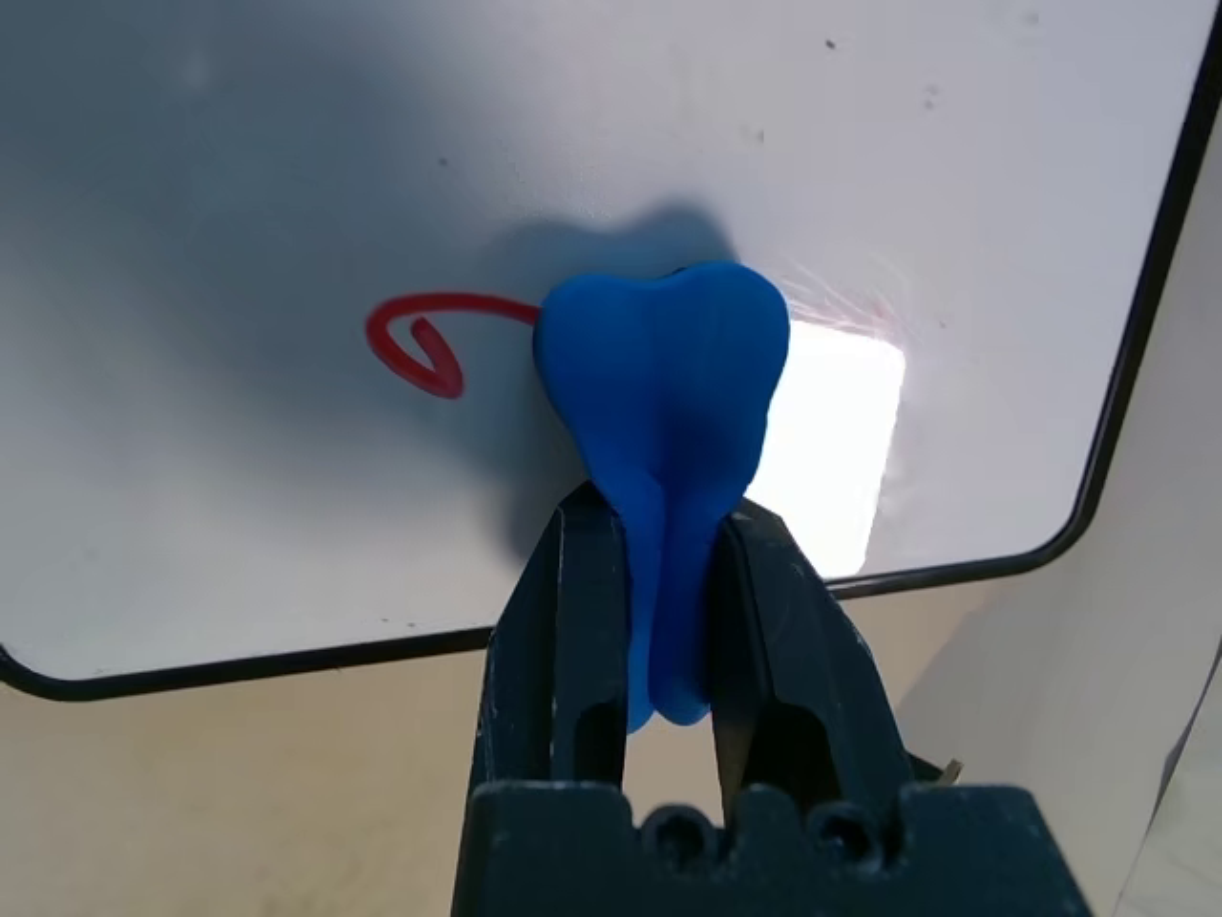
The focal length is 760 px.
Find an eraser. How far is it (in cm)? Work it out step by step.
Location: (661, 404)
Edges: (656, 279), (701, 716)
Size in pixels = √((701 - 656)² + (716 - 279)²) = 439 px
Physical size ≈ 6.6 cm
Distance from the camera = focal length · physical size / size in pixels = 760 · 6.6 / 439 = 11.4 cm
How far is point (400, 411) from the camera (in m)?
0.13
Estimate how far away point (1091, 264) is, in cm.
12.8
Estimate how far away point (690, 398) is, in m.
0.10
